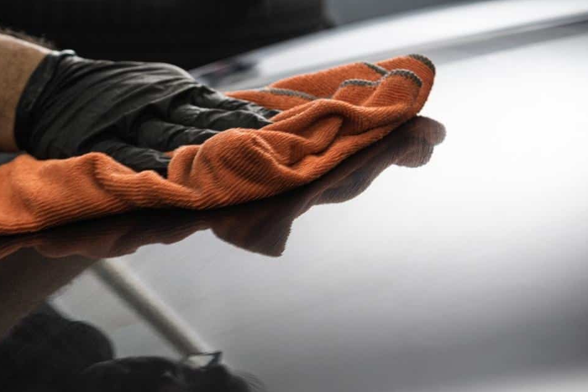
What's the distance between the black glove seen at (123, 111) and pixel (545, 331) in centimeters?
40.7 cm

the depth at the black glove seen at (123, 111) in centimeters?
92.3 cm

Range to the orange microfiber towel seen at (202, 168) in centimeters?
80.7 cm

